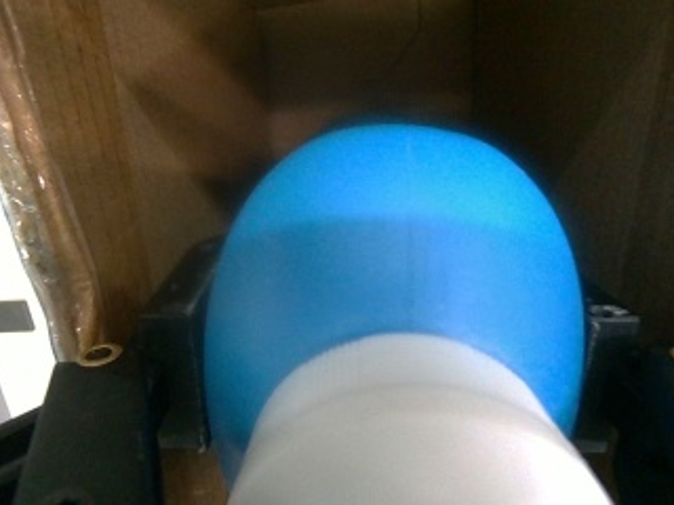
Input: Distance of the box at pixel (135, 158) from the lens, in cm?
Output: 8.2cm
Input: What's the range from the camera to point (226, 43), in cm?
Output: 14.4cm
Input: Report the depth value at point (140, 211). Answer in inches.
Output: 3.3in
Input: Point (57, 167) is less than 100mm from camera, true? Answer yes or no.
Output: Yes
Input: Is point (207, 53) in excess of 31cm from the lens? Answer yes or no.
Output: No
